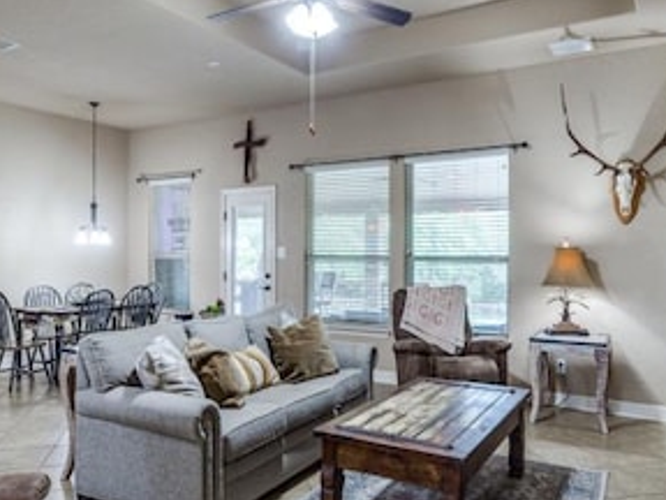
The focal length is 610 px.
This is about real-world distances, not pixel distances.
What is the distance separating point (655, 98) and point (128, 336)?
13.9ft

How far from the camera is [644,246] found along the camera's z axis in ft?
16.0

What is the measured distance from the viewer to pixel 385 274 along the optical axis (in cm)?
619

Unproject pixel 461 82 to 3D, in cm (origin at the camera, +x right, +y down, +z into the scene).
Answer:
(118, -155, 566)

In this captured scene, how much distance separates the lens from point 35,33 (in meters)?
4.65

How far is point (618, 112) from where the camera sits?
4942 millimetres

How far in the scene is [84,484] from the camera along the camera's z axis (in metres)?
3.19

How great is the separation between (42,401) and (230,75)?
335 cm

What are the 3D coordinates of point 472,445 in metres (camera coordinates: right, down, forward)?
(0.62, 0.86, 2.72)

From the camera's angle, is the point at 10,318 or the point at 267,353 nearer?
the point at 267,353

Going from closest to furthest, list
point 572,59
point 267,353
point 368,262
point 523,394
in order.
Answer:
point 523,394 < point 267,353 < point 572,59 < point 368,262

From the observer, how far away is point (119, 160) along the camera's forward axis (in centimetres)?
811

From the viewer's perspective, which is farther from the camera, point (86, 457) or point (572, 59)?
point (572, 59)

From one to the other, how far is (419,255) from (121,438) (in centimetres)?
362

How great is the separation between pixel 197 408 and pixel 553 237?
360 cm

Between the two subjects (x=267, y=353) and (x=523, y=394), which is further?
(x=267, y=353)

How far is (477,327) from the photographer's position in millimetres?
5653

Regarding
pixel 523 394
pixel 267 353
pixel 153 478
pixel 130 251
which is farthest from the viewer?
pixel 130 251

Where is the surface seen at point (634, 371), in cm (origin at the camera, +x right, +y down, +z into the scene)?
(240, 97, 490)

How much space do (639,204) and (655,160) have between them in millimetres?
358

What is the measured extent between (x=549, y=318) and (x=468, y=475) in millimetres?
3019

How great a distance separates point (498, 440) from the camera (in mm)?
2976

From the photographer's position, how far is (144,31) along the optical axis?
4.56 meters
